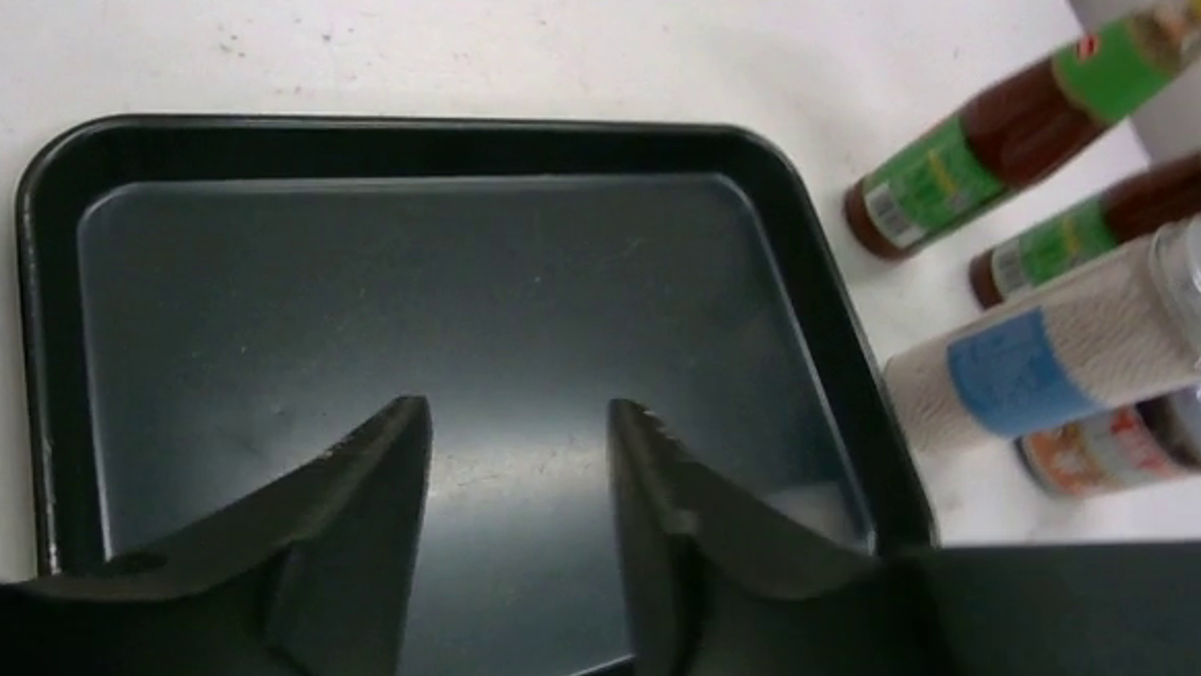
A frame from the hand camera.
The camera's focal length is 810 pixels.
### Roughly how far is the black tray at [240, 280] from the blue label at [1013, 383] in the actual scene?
32.4 cm.

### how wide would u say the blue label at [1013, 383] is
4.6 cm.

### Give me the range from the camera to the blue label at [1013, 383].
34.7 cm.

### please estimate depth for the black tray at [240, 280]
30.0 cm.

